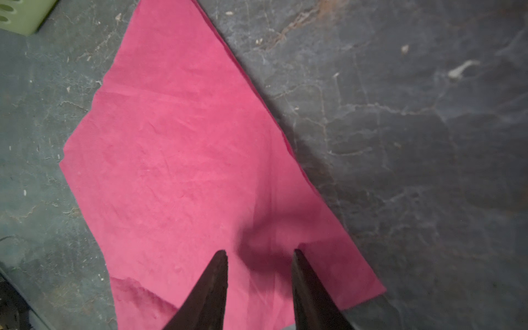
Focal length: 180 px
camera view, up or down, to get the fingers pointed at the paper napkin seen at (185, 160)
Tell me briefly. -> Go up to aim at the paper napkin seen at (185, 160).
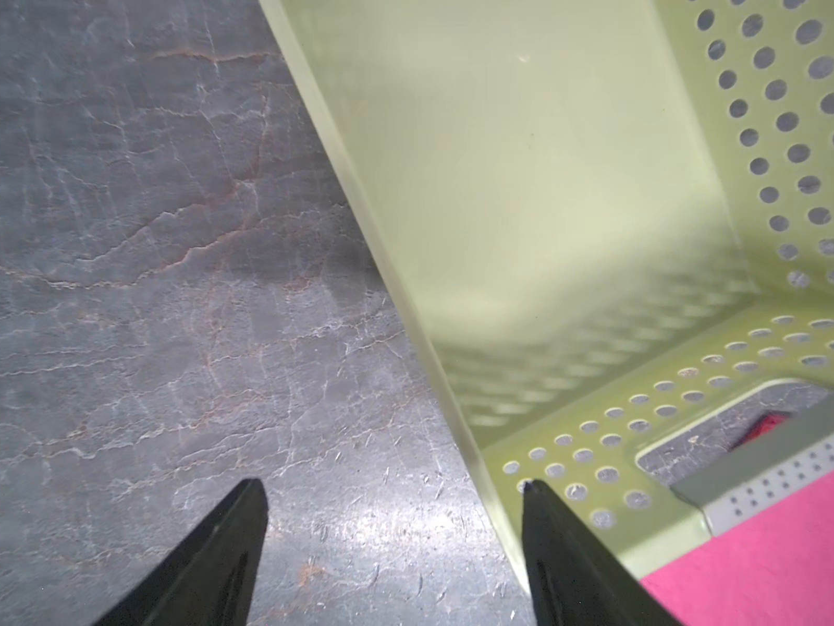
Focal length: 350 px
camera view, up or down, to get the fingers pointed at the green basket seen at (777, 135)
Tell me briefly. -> Go up to aim at the green basket seen at (777, 135).
